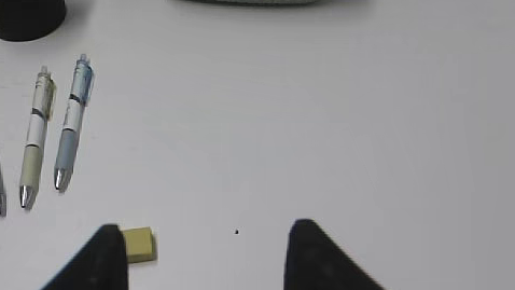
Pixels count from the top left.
the tan eraser seen at (140, 245) fingertip range (cm): 25
